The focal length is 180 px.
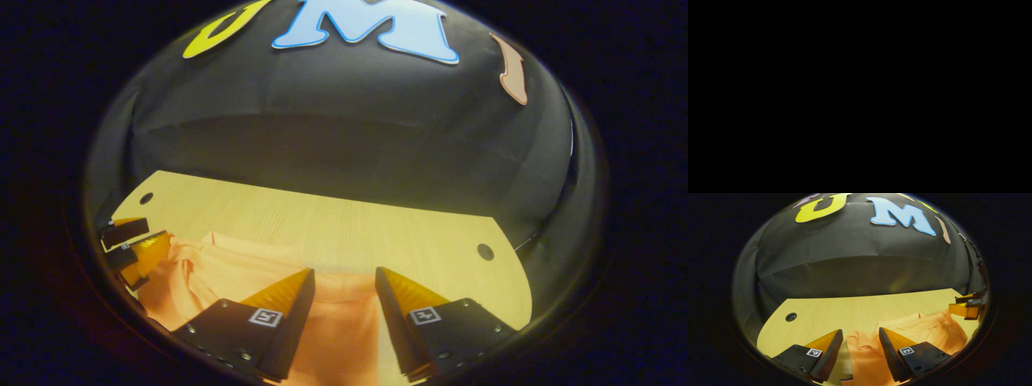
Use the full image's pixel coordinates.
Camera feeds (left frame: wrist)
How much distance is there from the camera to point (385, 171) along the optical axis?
321 millimetres

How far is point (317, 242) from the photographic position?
245 millimetres

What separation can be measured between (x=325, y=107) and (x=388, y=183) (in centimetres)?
20.5

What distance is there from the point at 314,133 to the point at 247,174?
18.4 centimetres

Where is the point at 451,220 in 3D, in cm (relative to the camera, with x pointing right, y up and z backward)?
(24.7, -6.0, -33.7)

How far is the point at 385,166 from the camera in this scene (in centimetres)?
31.5

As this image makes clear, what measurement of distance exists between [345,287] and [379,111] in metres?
0.30

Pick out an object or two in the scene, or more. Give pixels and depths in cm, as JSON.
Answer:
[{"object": "table", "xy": [376, 230], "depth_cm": 28.5}, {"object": "shirt", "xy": [236, 268], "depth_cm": 17.0}]

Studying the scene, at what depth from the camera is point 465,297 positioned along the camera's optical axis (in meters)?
0.17

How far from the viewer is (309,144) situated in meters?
0.29

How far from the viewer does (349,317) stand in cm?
14.8

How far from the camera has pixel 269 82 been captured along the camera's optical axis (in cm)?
21.6

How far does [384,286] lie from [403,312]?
41 millimetres

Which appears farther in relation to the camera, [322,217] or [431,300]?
[322,217]

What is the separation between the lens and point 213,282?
0.14 meters

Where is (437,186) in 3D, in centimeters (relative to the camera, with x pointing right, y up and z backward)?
(20.5, 2.6, -33.7)

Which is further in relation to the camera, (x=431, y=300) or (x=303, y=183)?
(x=303, y=183)
